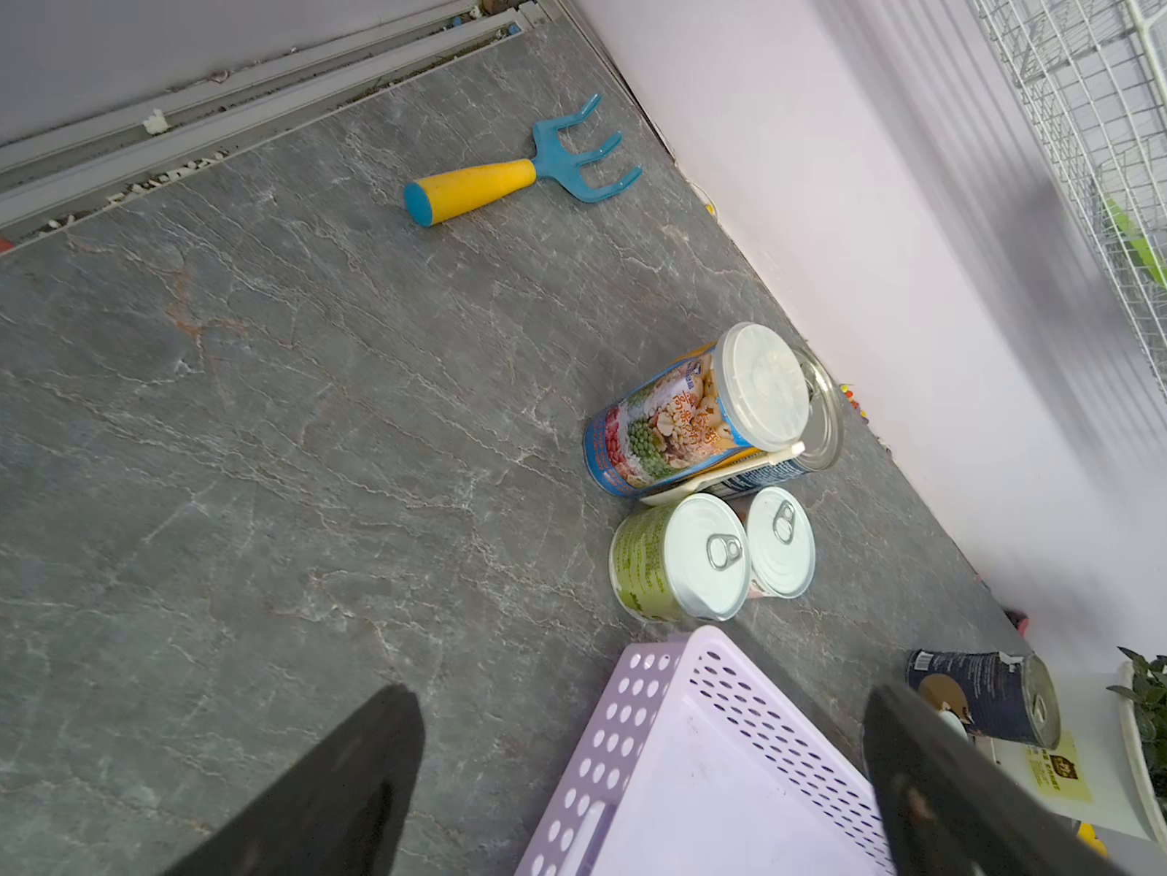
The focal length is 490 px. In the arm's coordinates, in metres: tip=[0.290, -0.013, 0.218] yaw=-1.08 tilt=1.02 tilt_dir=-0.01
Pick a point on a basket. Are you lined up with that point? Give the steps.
Basket: at (685, 757)
Where the gripper would land if lowered straight down: (383, 666)
Error right in the picture ≈ 0.197 m
Error up in the picture ≈ -0.059 m
Picture right, in the arm's axes = (cos(yaw), sin(yaw)) = (cos(-1.08), sin(-1.08)) = (0.471, -0.882)
Picture up, in the arm's axes = (-sin(yaw), cos(yaw)) = (0.882, 0.471)
Move = error right · picture right + error up · picture up = 0.197 · (0.471, -0.882) + (-0.059) · (0.882, 0.471) = (0.041, -0.202) m
Target = tip + move = (0.290, -0.013) + (0.041, -0.202) = (0.331, -0.215) m
Length of the move = √(0.041² + (-0.202)²) = 0.206 m
Lined up (within 0.02 m)? 0.206 ≥ 0.02, so no
